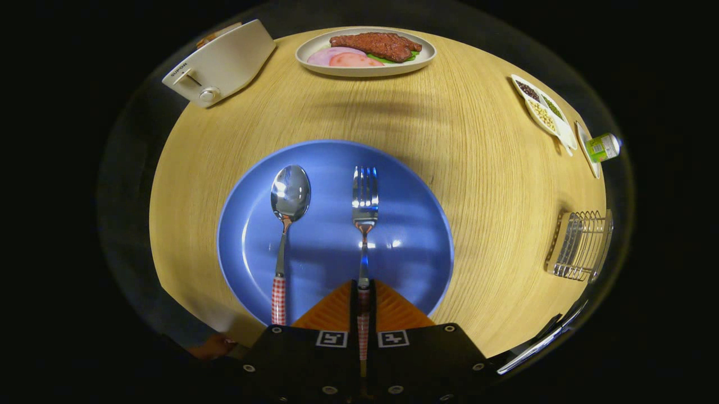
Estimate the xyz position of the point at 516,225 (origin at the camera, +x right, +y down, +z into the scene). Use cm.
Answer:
(16.6, 2.1, 14.9)

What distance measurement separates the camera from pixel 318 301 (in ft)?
0.504

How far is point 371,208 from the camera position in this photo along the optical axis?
150 millimetres

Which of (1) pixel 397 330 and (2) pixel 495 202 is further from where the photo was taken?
(2) pixel 495 202

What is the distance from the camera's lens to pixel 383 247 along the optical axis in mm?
151

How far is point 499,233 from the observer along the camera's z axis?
5.92 inches

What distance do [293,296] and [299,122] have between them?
21.0 centimetres

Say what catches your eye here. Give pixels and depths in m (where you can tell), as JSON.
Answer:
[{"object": "small green-labelled container", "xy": [603, 147]}, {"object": "oval white dish", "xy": [314, 53]}, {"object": "white divided dish", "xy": [542, 109]}, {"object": "spoon", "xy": [287, 224], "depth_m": 0.156}, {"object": "fork", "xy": [364, 224], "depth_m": 0.151}, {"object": "wire cutlery holder", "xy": [579, 245]}]

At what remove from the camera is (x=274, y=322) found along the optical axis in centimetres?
12.6

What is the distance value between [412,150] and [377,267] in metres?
0.127

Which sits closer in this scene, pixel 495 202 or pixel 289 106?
pixel 495 202

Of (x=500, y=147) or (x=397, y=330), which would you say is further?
(x=500, y=147)

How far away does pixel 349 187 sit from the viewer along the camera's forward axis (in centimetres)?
15.6

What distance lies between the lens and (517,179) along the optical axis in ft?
0.497

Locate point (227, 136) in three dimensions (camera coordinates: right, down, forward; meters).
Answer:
(-0.186, -0.114, 0.179)

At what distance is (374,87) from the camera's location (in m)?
0.170

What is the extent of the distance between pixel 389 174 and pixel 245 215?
142 millimetres

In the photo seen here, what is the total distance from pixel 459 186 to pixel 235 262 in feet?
0.781
